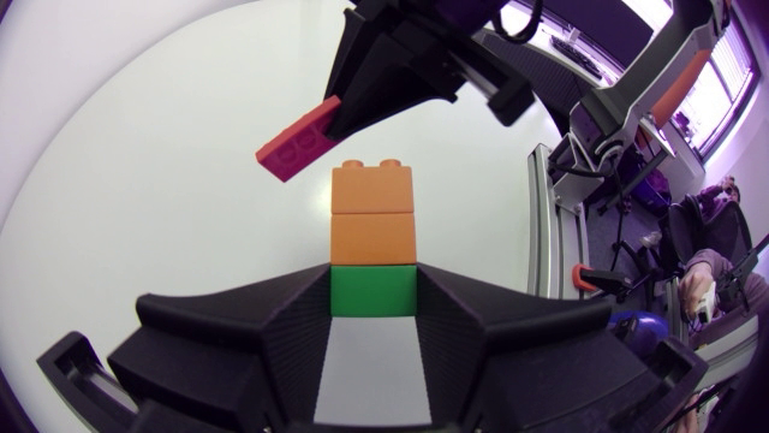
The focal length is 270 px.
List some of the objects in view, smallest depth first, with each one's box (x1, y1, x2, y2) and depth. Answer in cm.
orange toy block: [330, 213, 416, 265], 10.2 cm
orange toy block: [332, 159, 413, 214], 10.8 cm
black keyboard: [550, 36, 603, 79], 92.3 cm

